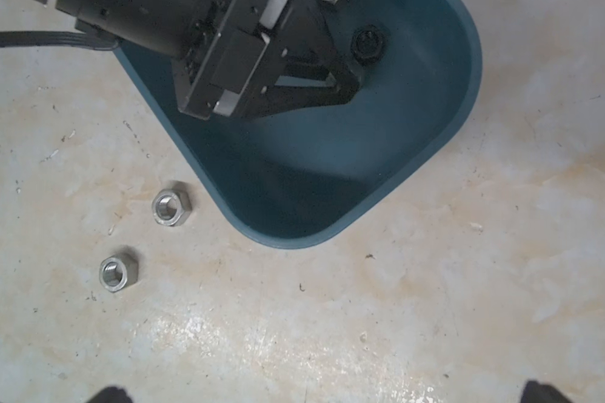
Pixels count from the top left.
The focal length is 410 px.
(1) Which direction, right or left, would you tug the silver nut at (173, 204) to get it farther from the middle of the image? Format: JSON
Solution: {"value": "left"}
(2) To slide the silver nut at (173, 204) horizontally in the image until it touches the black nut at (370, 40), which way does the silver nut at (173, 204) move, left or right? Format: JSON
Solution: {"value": "right"}
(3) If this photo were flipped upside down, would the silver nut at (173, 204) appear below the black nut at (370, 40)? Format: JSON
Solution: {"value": "no"}
